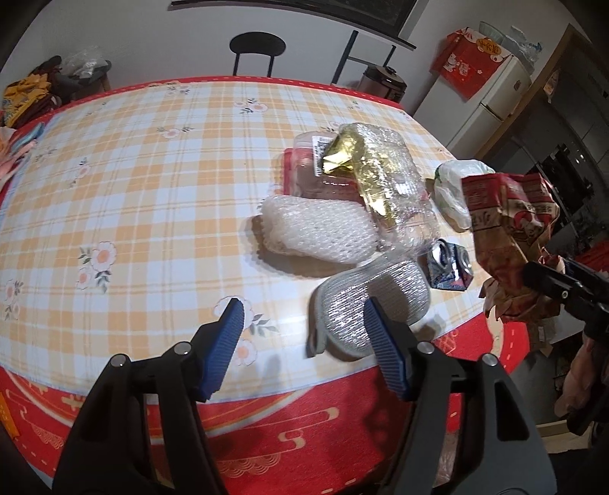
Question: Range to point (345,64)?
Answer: 1195 millimetres

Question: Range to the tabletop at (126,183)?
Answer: 247 millimetres

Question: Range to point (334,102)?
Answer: 494 millimetres

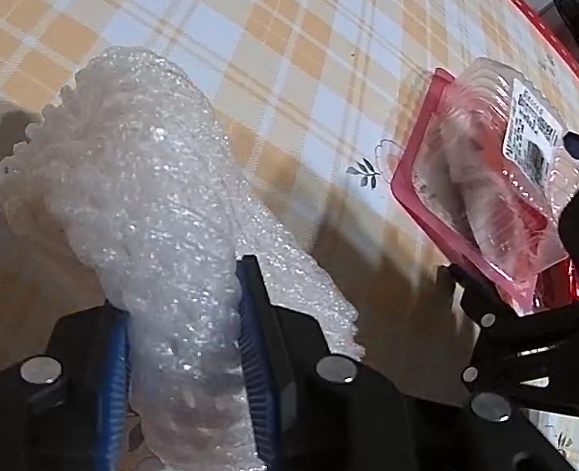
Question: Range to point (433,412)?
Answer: 80 millimetres

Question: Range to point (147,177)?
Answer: 100 millimetres

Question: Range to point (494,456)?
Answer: 65 millimetres

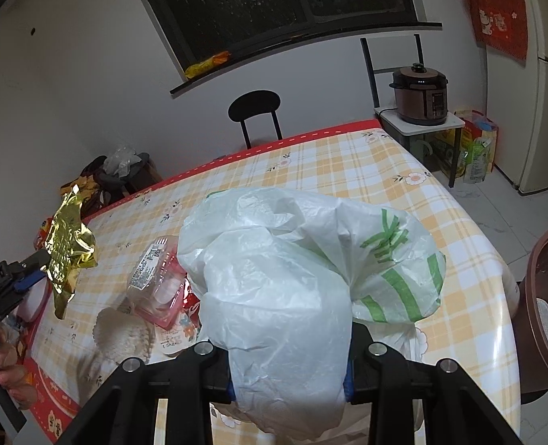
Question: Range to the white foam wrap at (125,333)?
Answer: 265 millimetres

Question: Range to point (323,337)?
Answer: 71 millimetres

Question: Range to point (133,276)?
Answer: 339 millimetres

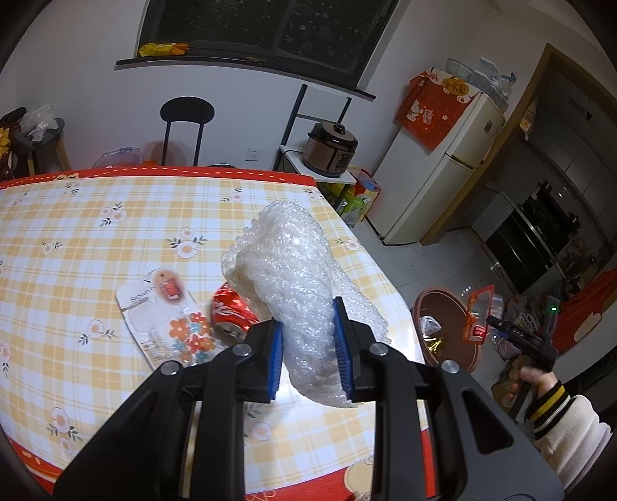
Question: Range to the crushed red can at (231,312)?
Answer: 291 millimetres

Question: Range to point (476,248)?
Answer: 2521 millimetres

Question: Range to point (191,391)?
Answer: 60 millimetres

